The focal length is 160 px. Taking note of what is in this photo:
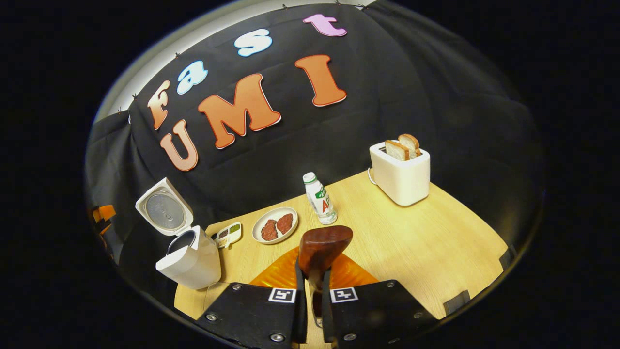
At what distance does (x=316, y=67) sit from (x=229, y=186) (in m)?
0.814

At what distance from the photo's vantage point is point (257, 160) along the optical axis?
28.04 inches

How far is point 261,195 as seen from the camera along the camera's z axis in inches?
31.98

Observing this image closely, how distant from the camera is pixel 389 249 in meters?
0.295

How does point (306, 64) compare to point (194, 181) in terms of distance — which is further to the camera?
point (194, 181)

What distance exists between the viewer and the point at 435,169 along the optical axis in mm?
713

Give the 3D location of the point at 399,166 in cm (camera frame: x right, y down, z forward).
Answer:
(21.8, -3.4, 33.7)

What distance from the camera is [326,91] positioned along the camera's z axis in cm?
57.4

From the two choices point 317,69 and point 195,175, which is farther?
point 195,175

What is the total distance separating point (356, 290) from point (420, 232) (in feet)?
1.122

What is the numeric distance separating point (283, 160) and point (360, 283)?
0.685 m

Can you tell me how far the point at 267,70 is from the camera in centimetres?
51.7

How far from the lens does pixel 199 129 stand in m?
0.612

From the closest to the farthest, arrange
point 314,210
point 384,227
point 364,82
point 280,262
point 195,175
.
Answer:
point 280,262 < point 384,227 < point 314,210 < point 364,82 < point 195,175

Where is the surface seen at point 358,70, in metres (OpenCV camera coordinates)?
(0.216, -0.568, 0.528)

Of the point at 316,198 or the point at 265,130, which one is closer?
the point at 316,198

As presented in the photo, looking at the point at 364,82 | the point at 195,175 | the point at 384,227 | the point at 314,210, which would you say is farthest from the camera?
the point at 195,175

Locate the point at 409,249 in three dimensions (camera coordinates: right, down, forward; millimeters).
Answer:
(222, 186, 266)

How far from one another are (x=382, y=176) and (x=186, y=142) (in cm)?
96.5

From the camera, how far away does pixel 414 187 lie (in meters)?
0.351

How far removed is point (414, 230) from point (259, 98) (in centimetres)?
78.3

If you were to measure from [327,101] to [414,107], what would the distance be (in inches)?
18.28

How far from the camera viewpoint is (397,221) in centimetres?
36.2
